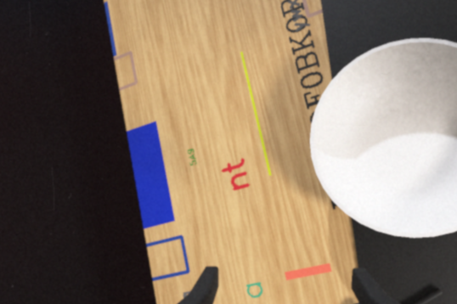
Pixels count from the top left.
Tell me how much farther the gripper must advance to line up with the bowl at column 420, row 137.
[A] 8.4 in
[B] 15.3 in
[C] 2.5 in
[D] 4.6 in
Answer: D
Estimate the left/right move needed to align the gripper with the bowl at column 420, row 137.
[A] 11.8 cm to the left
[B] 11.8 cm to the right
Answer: B
